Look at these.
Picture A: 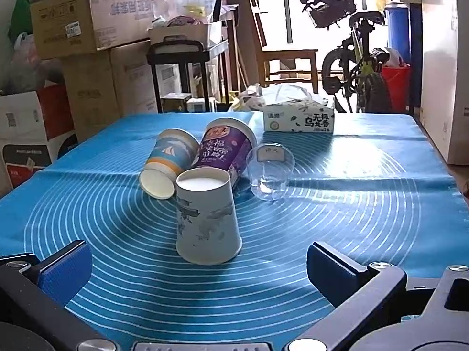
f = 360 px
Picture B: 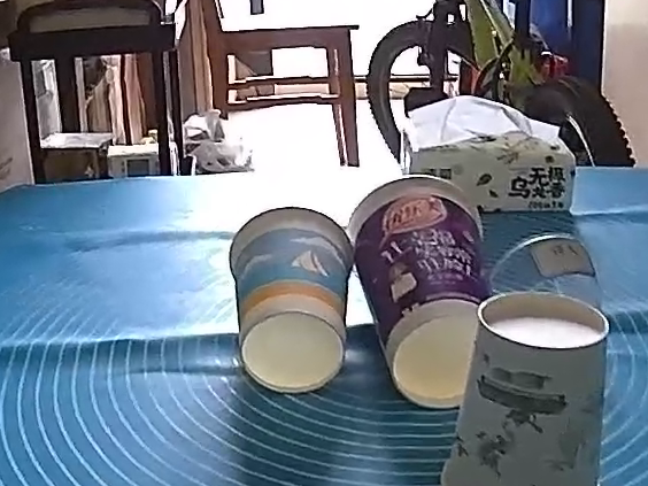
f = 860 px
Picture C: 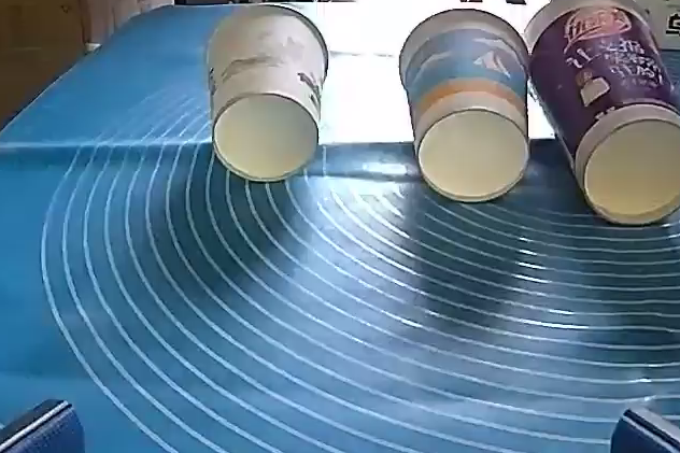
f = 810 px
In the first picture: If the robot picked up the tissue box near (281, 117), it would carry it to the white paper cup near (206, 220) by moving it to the left in the frame.
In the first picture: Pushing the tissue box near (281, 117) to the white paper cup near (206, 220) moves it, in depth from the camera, closer
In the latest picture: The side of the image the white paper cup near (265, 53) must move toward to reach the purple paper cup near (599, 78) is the right.
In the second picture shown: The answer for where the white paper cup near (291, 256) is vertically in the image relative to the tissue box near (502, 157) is down.
